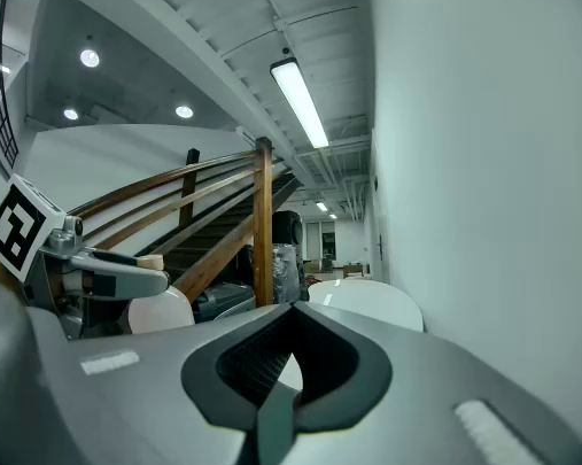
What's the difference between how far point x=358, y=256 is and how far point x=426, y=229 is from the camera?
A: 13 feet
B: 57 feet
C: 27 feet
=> A
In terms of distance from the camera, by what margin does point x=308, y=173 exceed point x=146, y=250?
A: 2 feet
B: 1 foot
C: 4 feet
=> C
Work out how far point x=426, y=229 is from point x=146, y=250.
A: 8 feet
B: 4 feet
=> A
